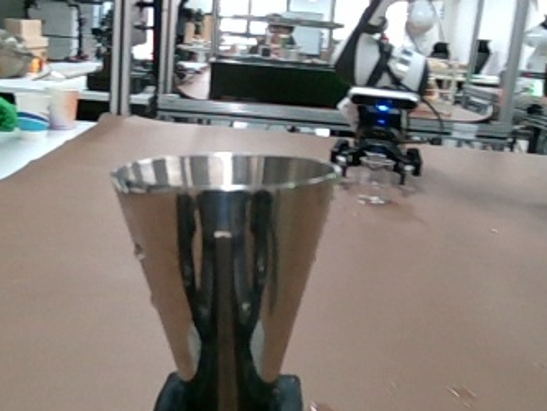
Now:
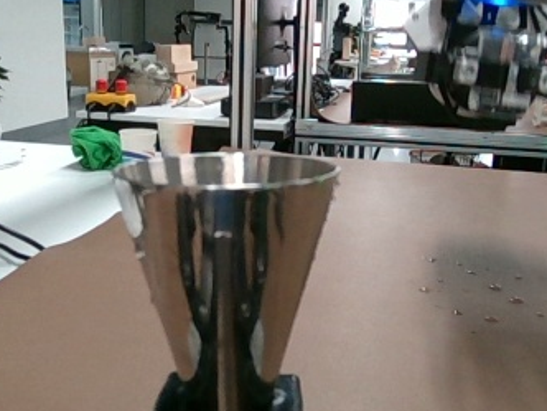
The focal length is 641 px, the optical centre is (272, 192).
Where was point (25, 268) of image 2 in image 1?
out of view
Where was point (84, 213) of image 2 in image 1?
out of view
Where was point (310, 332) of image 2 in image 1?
hidden
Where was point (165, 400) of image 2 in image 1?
on the gripper
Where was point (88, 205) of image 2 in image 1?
out of view
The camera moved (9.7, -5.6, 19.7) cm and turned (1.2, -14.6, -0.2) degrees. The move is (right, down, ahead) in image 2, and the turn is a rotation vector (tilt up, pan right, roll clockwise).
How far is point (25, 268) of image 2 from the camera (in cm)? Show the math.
Match in image 1: out of view, so can't triangulate
Estimated depth ~ 66.6 cm
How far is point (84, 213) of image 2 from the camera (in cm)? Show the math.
Match in image 1: out of view, so can't triangulate
Estimated depth ~ 89.4 cm
